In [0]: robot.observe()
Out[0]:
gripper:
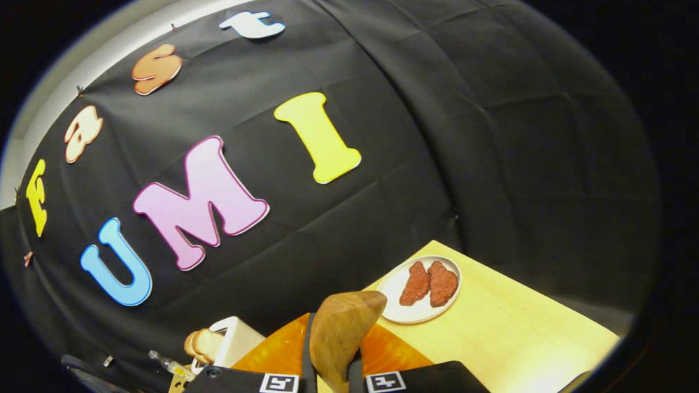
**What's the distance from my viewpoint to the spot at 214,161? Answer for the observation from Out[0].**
The spot at 214,161 lies at roughly 0.552 m from the camera.

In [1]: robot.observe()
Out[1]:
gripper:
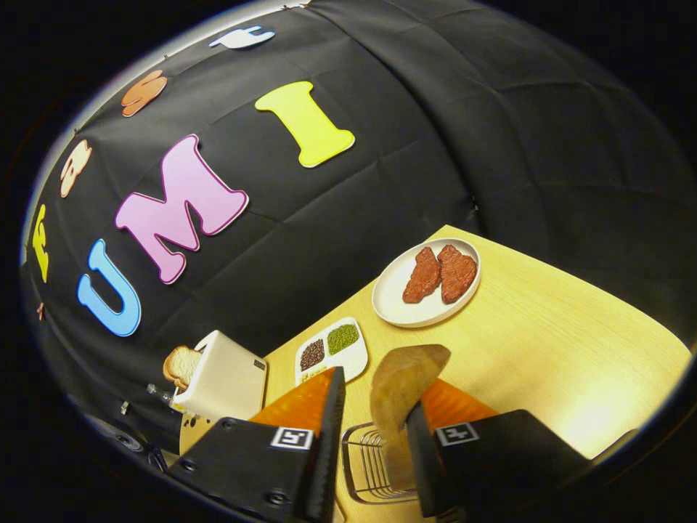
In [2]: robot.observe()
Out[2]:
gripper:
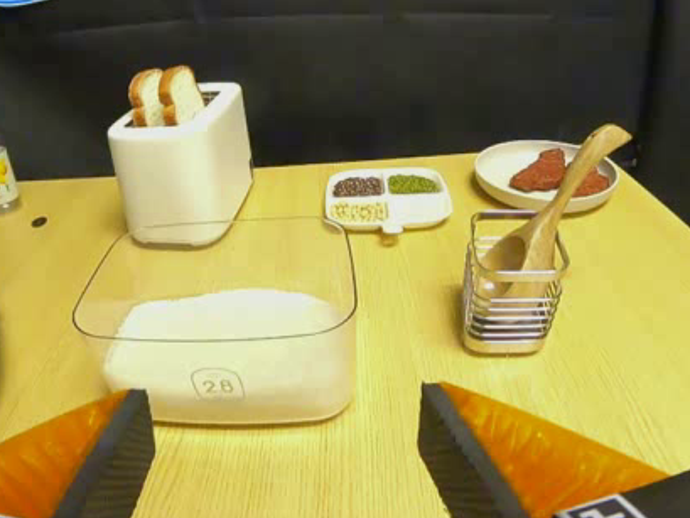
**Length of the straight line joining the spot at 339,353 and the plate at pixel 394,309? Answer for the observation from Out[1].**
As the crow flies, the spot at 339,353 to the plate at pixel 394,309 is 0.130 m.

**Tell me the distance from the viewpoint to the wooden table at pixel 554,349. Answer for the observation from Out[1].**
Judging by eye, the wooden table at pixel 554,349 is 0.162 m from the camera.

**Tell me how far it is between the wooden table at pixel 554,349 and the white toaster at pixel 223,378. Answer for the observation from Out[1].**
The segment joining the wooden table at pixel 554,349 and the white toaster at pixel 223,378 has a length of 0.529 m.

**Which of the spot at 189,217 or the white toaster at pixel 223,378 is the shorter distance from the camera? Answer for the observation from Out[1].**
In the comparison between the spot at 189,217 and the white toaster at pixel 223,378, the closer to the camera is the white toaster at pixel 223,378.

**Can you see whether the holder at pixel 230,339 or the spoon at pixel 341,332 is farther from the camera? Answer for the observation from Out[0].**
In terms of distance to the camera, between the holder at pixel 230,339 and the spoon at pixel 341,332 the larger belongs to the holder.

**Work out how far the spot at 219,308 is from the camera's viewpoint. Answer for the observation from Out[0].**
The range from the camera to the spot at 219,308 is 0.541 m.

